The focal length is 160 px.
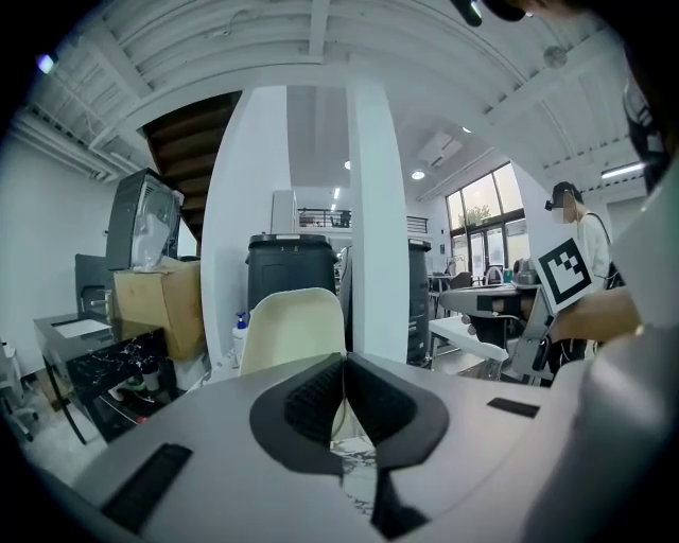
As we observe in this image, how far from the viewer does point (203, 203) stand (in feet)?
5.825

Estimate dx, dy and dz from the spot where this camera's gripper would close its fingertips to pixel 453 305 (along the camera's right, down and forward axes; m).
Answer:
(0.141, -0.009, 0.077)

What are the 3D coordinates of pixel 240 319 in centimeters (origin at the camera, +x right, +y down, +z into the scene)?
(-35.6, 16.6, 49.6)

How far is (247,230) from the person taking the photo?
118.4 cm

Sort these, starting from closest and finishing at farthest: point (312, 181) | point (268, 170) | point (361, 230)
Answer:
point (361, 230), point (268, 170), point (312, 181)

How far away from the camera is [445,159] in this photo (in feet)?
14.398

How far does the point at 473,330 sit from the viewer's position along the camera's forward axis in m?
0.187

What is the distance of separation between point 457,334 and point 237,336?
964 millimetres

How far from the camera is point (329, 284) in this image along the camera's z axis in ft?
3.256

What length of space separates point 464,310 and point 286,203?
2.204 meters

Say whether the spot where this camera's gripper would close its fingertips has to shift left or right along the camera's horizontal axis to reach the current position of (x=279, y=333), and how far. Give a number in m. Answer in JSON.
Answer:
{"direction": "left", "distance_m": 0.062}

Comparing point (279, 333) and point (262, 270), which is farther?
point (262, 270)

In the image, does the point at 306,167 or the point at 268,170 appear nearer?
the point at 268,170

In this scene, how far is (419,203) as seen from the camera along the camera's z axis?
19.297 ft

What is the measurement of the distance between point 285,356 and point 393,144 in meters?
0.981

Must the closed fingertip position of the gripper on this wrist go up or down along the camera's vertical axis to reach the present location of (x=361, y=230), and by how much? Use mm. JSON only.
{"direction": "up", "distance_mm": 236}

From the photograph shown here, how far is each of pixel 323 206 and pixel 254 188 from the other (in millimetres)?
5259

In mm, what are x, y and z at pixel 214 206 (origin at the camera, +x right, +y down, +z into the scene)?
(-744, -391, 755)

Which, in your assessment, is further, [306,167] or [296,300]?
[306,167]

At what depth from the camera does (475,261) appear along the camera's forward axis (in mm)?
4876

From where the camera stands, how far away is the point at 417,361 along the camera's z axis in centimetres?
110.2

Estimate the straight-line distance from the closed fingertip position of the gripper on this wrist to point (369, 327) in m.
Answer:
0.576

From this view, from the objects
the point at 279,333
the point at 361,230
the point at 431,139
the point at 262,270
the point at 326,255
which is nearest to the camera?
the point at 279,333

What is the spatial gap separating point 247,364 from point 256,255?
899 millimetres

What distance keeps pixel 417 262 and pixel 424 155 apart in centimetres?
565.0

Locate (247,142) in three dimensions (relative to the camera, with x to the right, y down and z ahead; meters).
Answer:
(-0.750, -1.041, 0.959)

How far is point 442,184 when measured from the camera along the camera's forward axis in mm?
5050
